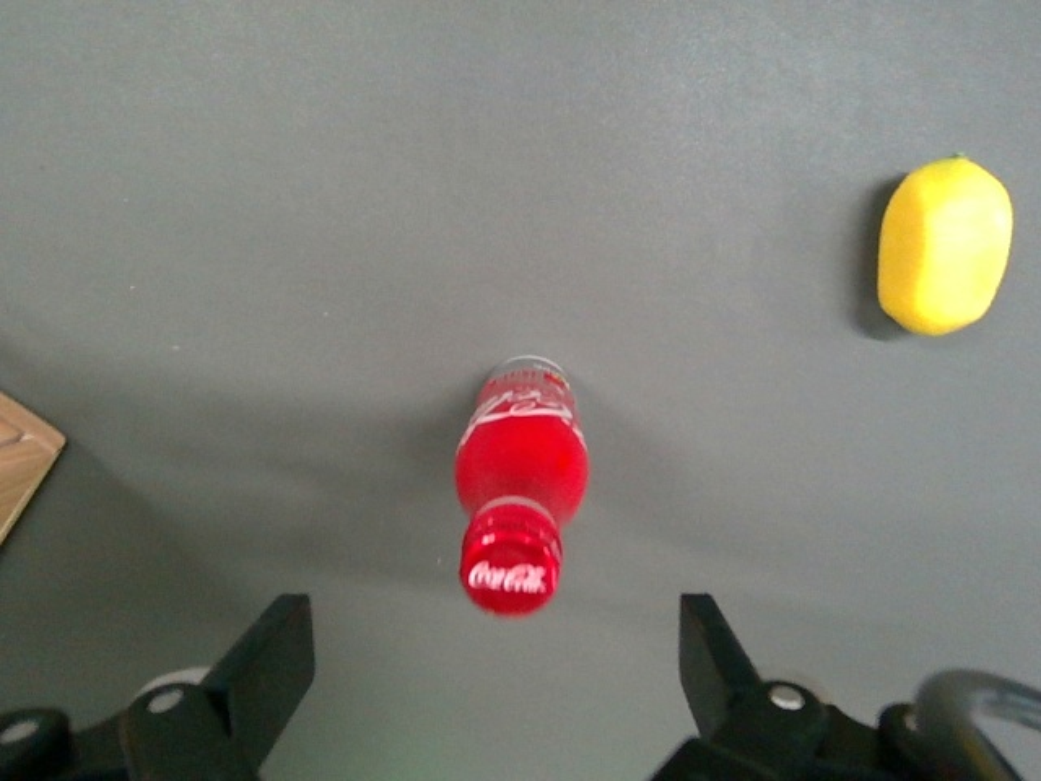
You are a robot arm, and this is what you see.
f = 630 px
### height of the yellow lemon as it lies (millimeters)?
46mm

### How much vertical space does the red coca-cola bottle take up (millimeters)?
184mm

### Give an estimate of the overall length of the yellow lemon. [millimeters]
81mm

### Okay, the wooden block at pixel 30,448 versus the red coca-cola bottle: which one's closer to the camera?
the red coca-cola bottle

